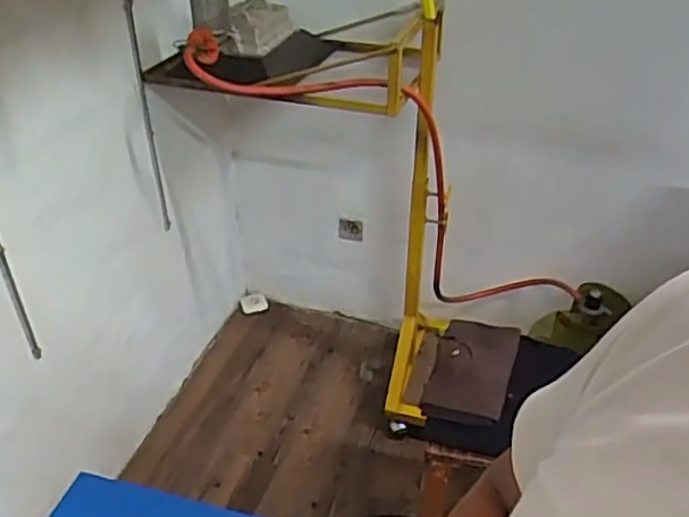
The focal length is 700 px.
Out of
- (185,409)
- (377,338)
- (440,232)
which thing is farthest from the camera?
(377,338)

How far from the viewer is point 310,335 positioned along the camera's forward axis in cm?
228.1

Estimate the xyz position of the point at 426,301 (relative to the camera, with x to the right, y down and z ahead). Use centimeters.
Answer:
(23.6, 12.4, 202.9)

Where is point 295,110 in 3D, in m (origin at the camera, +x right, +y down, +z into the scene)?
(-0.124, -0.374, 1.785)

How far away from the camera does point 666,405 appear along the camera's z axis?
282mm

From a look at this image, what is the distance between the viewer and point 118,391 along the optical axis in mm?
1819

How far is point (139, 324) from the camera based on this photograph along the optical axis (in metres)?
1.87

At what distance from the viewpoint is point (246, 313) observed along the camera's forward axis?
7.563 ft

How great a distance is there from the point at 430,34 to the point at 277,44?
349 mm

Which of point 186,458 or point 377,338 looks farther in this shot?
point 377,338

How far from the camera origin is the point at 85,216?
1.60m

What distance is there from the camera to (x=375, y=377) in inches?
83.78

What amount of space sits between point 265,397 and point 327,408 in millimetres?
186

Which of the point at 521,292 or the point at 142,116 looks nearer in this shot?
the point at 142,116

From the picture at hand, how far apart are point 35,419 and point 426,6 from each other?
119.4 cm

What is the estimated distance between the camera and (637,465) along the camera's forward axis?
274 millimetres

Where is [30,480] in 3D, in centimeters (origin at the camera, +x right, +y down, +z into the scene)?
(-65.7, 46.3, 147.4)

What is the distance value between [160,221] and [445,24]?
2.846ft

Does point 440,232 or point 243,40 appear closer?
point 243,40

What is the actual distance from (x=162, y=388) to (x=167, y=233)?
446 mm

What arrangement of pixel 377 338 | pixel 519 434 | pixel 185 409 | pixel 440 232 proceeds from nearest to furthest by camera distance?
pixel 519 434
pixel 440 232
pixel 185 409
pixel 377 338

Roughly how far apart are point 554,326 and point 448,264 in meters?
0.32

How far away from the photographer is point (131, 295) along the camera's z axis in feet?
5.97
